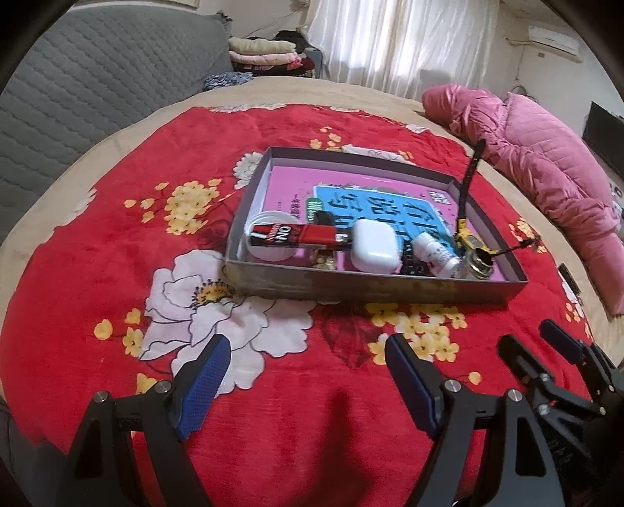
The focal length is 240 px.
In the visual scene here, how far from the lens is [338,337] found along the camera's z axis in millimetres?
174

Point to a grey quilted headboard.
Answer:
[97,85]

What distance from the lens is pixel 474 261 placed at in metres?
0.188

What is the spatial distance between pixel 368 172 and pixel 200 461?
37.9cm

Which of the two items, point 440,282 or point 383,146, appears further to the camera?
point 383,146

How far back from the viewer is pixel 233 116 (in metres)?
0.470

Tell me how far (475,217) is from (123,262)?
0.429 meters

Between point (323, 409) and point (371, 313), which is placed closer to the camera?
point (323, 409)

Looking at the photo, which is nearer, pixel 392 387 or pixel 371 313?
pixel 392 387

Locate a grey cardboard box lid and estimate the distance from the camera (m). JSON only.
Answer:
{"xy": [374, 286], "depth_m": 0.175}

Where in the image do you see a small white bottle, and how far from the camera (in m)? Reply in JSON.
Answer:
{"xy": [435, 251], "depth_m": 0.196}

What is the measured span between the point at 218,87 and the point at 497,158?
1.332 metres

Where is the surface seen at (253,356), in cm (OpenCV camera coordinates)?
(-3.8, 5.7, 15.3)

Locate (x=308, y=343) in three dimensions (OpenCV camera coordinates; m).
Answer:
(-0.001, 0.051, 0.169)

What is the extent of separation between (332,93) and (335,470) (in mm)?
1257

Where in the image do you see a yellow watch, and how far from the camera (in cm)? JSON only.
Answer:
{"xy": [468, 238], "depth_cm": 23.2}

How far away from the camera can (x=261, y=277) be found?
0.550 feet

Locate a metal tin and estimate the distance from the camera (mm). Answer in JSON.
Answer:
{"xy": [477, 263], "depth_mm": 185}

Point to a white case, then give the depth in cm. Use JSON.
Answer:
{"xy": [372, 245], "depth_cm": 19.7}

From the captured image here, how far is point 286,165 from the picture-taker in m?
0.316

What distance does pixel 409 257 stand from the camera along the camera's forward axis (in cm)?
20.2

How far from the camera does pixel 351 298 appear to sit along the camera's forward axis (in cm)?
18.8

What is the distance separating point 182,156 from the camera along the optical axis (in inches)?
12.44
